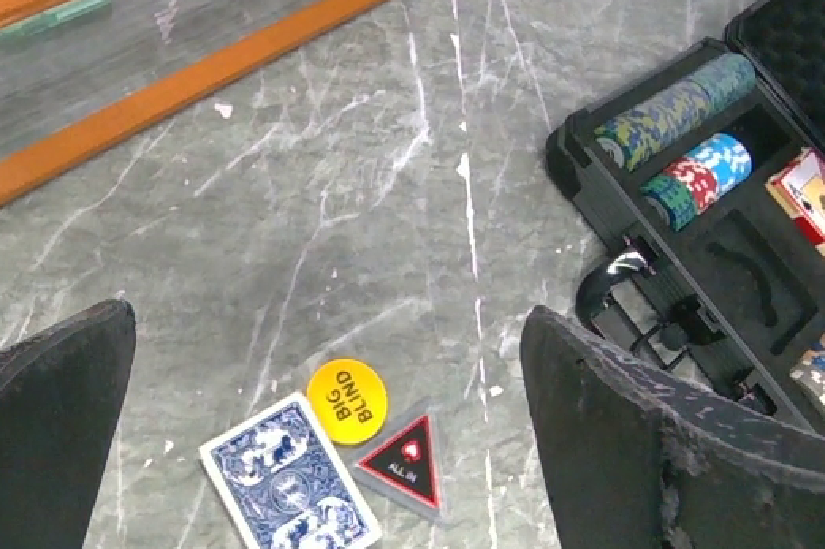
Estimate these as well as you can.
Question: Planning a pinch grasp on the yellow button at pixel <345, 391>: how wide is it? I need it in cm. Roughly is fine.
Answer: ~4 centimeters

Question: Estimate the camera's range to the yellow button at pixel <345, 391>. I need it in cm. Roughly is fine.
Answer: ~41 centimeters

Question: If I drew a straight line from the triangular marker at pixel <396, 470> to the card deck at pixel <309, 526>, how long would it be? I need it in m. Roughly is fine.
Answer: ~0.06 meters

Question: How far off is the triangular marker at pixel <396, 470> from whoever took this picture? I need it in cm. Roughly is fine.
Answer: ~39 centimeters

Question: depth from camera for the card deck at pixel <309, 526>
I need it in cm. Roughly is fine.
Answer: ~36 centimeters

